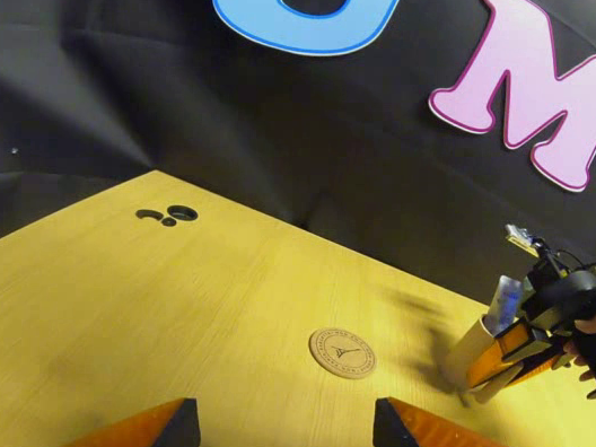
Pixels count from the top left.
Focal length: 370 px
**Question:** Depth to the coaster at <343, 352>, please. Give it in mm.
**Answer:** 405 mm.

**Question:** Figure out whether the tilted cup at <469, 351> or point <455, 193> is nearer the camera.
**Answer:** The tilted cup at <469, 351>.

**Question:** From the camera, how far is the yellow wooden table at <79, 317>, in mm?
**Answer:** 295 mm.

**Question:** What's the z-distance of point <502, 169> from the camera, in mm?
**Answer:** 560 mm.

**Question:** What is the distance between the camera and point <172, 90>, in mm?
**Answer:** 562 mm.

